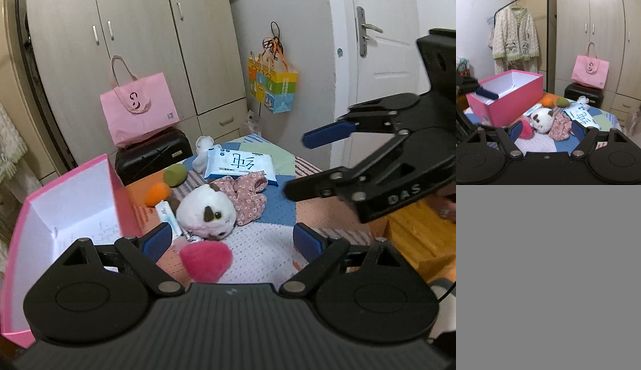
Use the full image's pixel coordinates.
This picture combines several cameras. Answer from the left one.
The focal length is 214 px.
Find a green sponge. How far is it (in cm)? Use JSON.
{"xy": [175, 174], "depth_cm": 38.8}
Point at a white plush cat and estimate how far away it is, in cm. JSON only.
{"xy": [206, 213], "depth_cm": 24.8}
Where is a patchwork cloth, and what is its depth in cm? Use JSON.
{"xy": [257, 250], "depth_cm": 26.6}
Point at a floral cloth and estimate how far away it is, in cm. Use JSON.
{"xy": [248, 196], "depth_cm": 30.4}
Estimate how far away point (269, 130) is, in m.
1.216
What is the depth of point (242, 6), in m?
0.887
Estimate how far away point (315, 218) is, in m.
0.288
